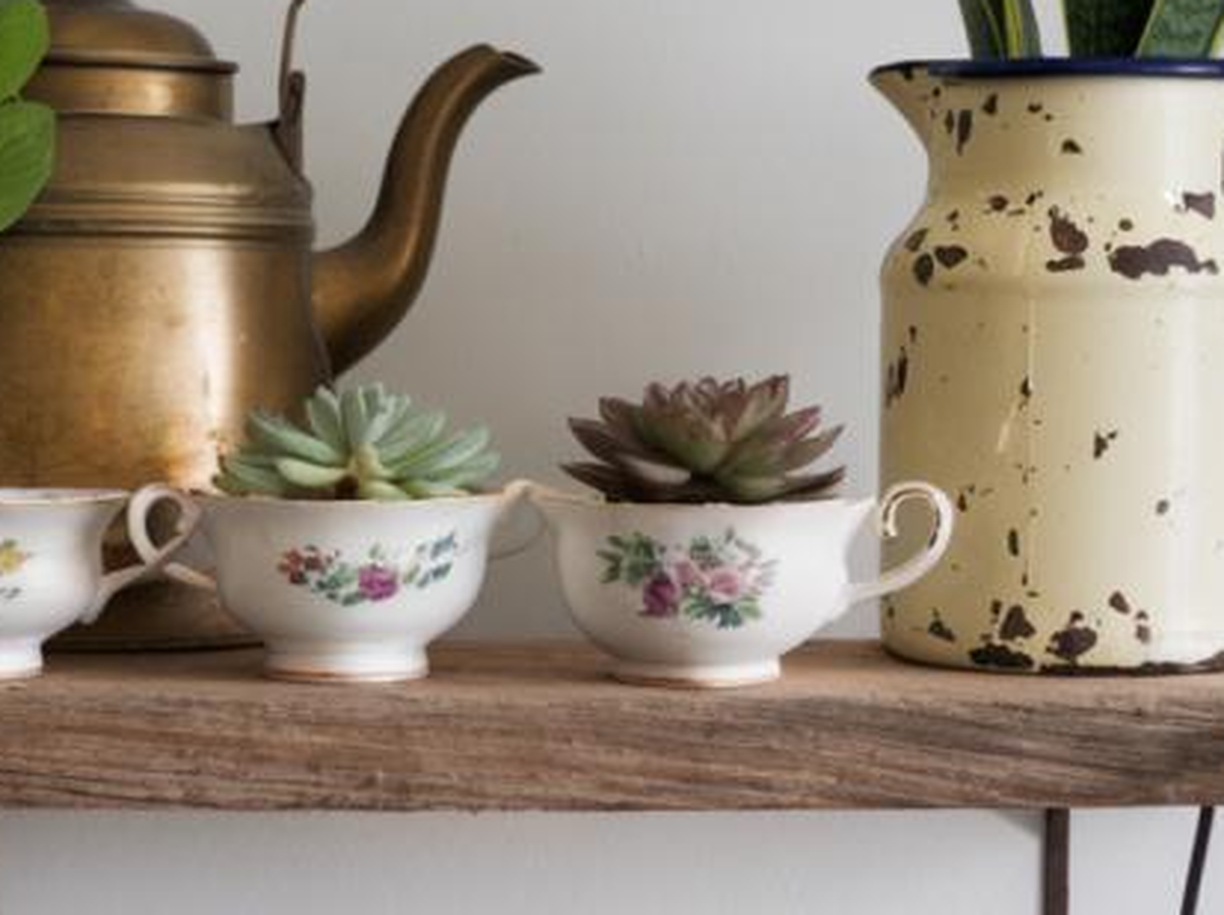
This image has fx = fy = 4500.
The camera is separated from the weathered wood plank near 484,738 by 5.1 feet.
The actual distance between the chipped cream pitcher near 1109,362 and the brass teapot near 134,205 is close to 1.2 feet.
